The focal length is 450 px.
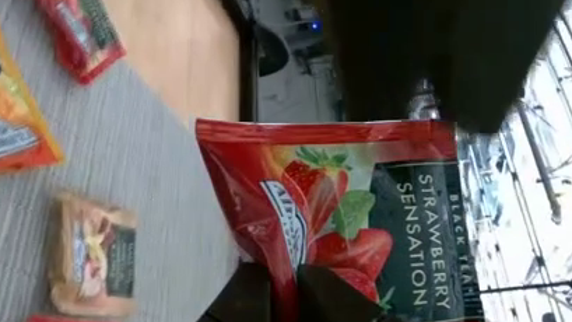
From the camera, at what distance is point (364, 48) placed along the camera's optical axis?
0.156 meters

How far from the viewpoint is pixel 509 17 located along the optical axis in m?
0.103

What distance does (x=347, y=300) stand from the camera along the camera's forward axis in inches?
3.16

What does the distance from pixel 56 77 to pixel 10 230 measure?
95mm

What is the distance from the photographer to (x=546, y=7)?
0.102 m

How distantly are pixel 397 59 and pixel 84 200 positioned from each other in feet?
0.585

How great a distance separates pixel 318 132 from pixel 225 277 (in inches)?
12.73

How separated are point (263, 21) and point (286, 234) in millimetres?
551

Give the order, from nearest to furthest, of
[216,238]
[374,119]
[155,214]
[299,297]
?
[299,297] < [374,119] < [155,214] < [216,238]

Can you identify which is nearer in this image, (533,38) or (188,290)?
(533,38)

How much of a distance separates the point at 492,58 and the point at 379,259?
0.172 ft

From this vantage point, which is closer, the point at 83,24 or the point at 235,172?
the point at 235,172

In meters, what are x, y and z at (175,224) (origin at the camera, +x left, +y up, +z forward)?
(0.087, -0.050, 0.344)

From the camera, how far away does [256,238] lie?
9.9 centimetres

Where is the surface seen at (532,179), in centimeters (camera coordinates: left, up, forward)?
(-217.1, -17.9, 427.3)

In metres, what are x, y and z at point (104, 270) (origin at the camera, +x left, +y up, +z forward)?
(0.105, -0.063, 0.246)

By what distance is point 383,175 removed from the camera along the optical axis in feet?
0.398

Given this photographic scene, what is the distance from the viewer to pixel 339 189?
117 millimetres

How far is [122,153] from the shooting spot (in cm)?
29.5

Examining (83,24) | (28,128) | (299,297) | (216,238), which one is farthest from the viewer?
(216,238)

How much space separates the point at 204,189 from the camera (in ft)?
1.342

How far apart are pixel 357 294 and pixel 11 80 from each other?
0.204 meters

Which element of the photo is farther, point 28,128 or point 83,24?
point 83,24
